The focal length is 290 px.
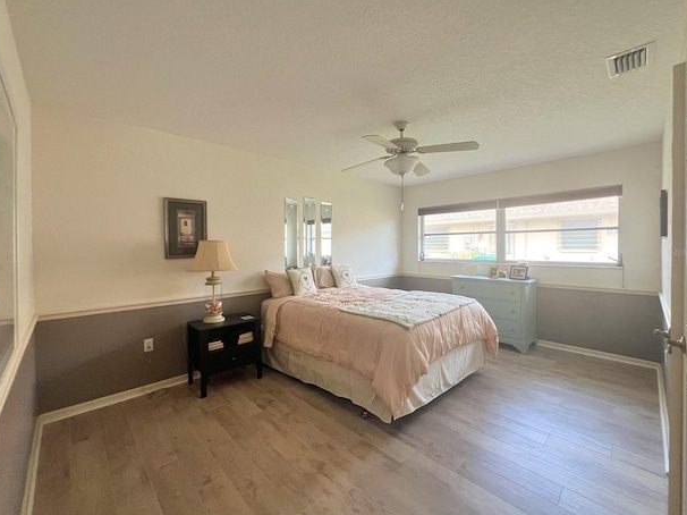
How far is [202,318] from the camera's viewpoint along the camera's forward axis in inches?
122

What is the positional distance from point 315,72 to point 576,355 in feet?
13.6

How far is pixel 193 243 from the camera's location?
3045 mm

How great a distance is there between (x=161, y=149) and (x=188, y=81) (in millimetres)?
1150

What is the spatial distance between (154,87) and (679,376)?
3.35 meters

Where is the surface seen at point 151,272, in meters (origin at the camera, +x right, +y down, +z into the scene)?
(-1.83, 0.14, 2.84)

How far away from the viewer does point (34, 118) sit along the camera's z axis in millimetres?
2285

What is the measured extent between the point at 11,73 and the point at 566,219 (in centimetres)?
517

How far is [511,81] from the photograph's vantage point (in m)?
1.93

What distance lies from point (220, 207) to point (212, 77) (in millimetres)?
1532

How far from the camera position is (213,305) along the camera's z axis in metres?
2.93

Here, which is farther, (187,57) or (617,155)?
(617,155)

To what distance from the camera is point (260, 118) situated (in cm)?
253

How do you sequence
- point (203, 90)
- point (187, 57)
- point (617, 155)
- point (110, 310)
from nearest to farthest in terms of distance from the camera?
point (187, 57) → point (203, 90) → point (110, 310) → point (617, 155)

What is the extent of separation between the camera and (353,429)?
218 centimetres

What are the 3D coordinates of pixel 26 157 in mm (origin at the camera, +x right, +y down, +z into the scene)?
(-2202, -700, 2076)

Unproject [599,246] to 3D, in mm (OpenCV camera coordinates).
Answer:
(3183, -135, 3550)

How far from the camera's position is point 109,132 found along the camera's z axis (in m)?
2.59

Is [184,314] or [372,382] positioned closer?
[372,382]

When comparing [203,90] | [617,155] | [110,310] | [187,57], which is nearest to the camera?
[187,57]

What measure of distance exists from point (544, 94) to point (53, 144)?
381 cm

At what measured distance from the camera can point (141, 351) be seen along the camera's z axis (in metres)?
2.75

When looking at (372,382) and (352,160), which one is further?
(352,160)
